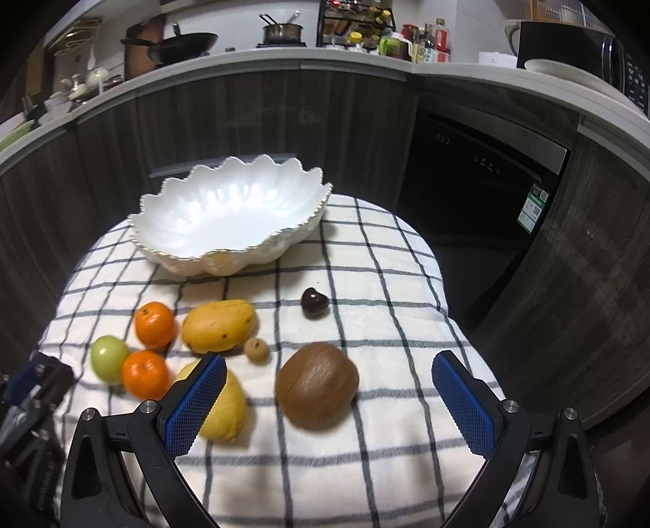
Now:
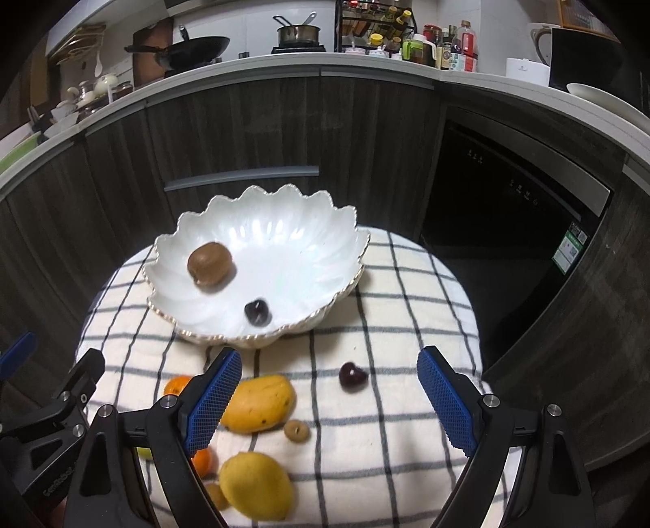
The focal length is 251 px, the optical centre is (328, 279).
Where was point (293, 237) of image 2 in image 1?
[267, 198]
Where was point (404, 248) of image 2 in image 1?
[369, 209]
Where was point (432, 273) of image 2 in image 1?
[395, 229]
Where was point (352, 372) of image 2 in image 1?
[313, 295]
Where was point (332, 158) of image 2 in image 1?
[309, 146]
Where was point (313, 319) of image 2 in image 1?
[275, 245]
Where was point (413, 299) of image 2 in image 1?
[375, 246]
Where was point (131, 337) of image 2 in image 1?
[111, 285]
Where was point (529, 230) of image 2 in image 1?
[494, 198]
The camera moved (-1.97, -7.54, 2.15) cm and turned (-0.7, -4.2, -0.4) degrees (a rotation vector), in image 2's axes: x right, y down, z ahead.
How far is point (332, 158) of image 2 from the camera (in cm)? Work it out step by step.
In image 1: (309, 146)
Lens distortion: too large to triangulate
Estimated depth: about 76.0 cm
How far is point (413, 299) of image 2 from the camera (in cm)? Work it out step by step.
In image 1: (375, 246)
Lens distortion: small
Corrected for the turn = (375, 246) rotated by (0.7, 4.2, 0.4) degrees = (395, 243)
Disparity in y = 243 - 299 = -56 px
Pixels from centre = 243 - 279 = -36 px
Depth = (focal length * move down - pixels from centre * move ahead) / disparity = (251 * (-7.54) - (-36) * 2.15) / (-56) = (-1892.54 - (-77.4)) / (-56) = -1815.14 / (-56) = 32.4 cm
